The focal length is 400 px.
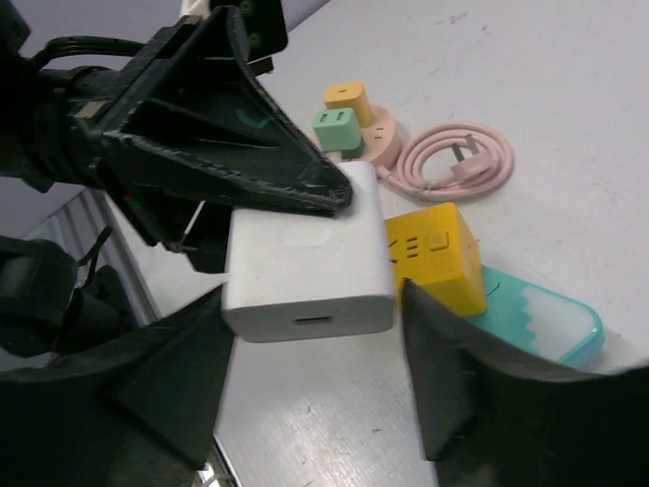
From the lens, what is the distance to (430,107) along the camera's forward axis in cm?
45.9

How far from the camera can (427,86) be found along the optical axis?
1.569 ft

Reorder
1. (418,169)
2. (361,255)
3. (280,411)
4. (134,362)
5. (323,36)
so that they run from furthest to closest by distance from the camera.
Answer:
(323,36) > (418,169) > (280,411) > (361,255) > (134,362)

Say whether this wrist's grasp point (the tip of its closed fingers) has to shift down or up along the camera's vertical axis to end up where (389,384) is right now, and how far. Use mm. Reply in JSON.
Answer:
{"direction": "down", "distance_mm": 93}

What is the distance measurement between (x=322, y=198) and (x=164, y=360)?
0.223 feet

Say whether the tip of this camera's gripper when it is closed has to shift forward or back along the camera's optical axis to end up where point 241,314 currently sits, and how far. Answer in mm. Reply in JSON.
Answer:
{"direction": "back", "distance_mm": 25}

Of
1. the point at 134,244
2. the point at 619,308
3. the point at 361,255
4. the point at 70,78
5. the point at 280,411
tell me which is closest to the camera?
the point at 361,255

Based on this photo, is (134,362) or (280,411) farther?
(280,411)

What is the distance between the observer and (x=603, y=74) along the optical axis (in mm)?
398

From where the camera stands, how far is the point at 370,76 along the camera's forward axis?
20.75 inches

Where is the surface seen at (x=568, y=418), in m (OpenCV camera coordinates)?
(0.029, 0.022, 0.049)

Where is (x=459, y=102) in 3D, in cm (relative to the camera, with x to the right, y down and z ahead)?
(14.3, -15.5, 44.5)

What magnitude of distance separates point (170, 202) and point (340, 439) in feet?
0.748

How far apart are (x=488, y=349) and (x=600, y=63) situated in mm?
454

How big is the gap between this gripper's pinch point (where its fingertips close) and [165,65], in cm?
10.4

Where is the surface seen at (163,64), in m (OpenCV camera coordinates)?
(-0.065, -0.069, 0.153)

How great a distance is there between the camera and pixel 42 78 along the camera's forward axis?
7.28 inches

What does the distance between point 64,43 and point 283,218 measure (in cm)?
14.6

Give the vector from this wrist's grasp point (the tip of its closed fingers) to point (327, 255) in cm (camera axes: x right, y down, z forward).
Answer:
(0.4, -1.4, -2.3)

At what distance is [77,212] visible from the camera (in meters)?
0.593

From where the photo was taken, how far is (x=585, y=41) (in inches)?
16.97

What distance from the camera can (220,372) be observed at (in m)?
0.127

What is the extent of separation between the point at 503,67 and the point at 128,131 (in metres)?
0.445

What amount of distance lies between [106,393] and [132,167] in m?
0.094

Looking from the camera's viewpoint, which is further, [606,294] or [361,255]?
[606,294]

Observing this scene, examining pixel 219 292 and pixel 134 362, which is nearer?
pixel 134 362

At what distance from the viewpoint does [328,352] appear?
34.4cm
